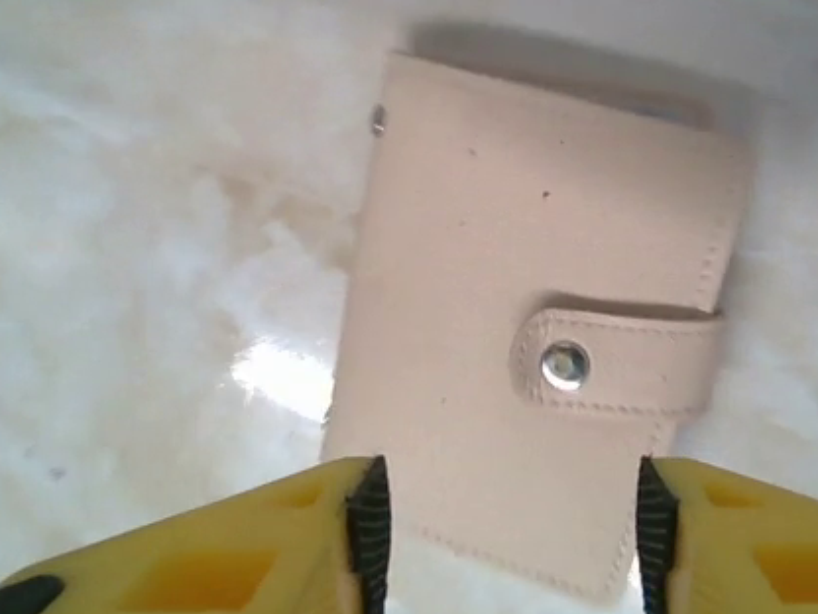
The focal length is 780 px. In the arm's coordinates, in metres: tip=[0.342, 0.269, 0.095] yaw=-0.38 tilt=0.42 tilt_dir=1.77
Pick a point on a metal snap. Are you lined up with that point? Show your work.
Metal snap: at (567, 365)
Spot straight below the gripper: (591, 341)
Offset right in the image ~ -0.004 m
Offset up in the image ~ -0.006 m
Image right, in the arm's axes = (cos(yaw), sin(yaw)) = (cos(-0.38), sin(-0.38)) = (0.929, -0.371)
Image up, in the arm's axes = (-sin(yaw), cos(yaw)) = (0.371, 0.929)
Move = offset right * image right + offset up * image up = -0.004 * (0.929, -0.371) + (-0.006) * (0.371, 0.929) = (-0.006, -0.004) m
Target = tip + move = (0.342, 0.269) + (-0.006, -0.004) = (0.336, 0.265) m
Distance to move = sqrt((-0.006)**2 + (-0.004)**2) = 0.007 m
Lined up (within 0.02 m)? 0.007 < 0.02, so yes
